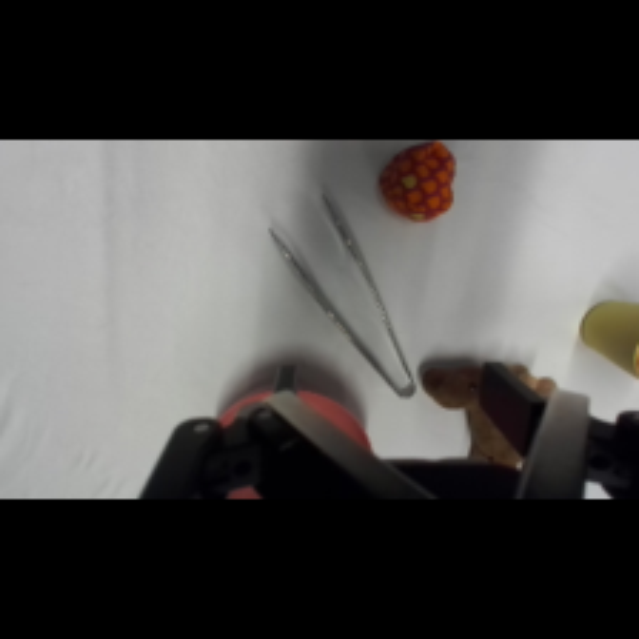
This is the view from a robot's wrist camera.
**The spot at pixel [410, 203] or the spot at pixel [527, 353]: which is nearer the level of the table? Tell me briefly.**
The one that's lower is the spot at pixel [527, 353].

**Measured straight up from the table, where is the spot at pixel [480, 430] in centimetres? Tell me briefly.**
Measured up from the table, the spot at pixel [480, 430] is at 3.8 cm.

